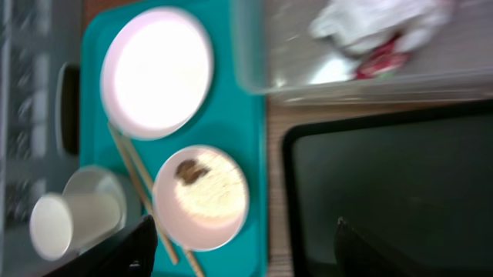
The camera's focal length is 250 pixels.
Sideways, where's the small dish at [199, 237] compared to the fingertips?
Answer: Estimate: 5.8 centimetres to the left.
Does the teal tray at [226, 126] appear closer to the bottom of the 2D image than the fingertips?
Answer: No.
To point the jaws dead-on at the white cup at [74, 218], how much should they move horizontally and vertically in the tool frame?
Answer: In the gripper's frame, pointing the fingers straight at the white cup at [74, 218] calls for a shift of 21.2 centimetres to the left and 14.7 centimetres down.
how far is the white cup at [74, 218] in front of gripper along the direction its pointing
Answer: 16.5 centimetres ahead.
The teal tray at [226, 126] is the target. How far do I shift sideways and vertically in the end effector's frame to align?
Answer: Move 2.5 centimetres to the left and 5.5 centimetres down.
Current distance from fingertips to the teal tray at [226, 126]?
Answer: I'd put it at 24.7 centimetres.
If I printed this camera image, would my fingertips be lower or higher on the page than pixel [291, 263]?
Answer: The fingertips are higher in the camera image.
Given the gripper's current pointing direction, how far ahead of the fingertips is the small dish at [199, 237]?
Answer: 16.2 centimetres from the fingertips.
